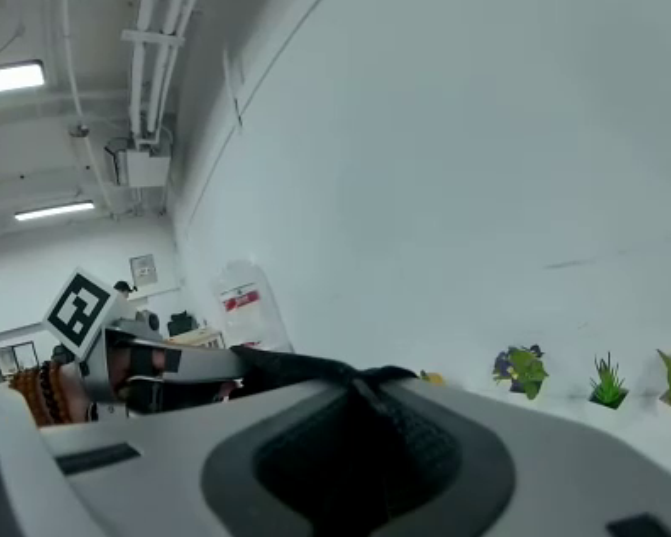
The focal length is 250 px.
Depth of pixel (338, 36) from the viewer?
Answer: 0.68 meters.
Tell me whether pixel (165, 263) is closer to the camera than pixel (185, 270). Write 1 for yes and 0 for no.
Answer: 0
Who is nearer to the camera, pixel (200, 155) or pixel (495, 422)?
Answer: Pixel (495, 422).
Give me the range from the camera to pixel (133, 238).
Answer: 4.54 meters.
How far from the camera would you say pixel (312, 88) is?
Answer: 0.84 meters.
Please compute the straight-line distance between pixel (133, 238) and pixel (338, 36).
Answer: 5.66 meters.
